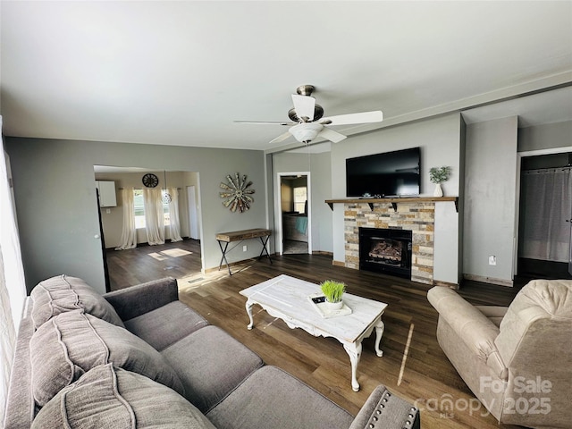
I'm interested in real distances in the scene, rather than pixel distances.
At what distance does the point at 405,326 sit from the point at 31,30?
3.69 m

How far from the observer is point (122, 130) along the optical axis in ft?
10.6

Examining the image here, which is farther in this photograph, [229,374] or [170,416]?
[229,374]

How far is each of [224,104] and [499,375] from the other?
121 inches

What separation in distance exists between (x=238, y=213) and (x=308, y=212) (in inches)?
66.3

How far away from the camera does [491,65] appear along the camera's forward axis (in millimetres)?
1982

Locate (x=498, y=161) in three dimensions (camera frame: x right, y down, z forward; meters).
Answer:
(3.08, -0.77, 3.46)

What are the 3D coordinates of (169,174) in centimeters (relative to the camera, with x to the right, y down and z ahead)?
(-385, -131, 789)

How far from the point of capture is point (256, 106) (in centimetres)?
265

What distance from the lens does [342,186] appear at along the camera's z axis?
4.50 meters

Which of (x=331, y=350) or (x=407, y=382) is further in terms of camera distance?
(x=331, y=350)

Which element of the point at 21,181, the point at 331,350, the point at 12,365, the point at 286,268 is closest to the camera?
the point at 12,365

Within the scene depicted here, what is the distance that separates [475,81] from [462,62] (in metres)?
0.54

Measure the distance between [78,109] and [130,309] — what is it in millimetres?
2088

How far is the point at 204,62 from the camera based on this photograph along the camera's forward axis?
1.76m

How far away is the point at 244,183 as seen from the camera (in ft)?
17.1

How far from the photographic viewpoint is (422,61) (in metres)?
1.87

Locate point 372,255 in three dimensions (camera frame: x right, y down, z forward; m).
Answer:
(1.57, 0.74, 4.36)

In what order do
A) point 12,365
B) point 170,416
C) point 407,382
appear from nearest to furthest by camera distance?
1. point 170,416
2. point 12,365
3. point 407,382

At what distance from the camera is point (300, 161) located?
5629 millimetres

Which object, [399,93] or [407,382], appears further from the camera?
[399,93]

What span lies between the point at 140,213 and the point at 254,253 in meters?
4.37

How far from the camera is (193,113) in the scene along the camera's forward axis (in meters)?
2.81
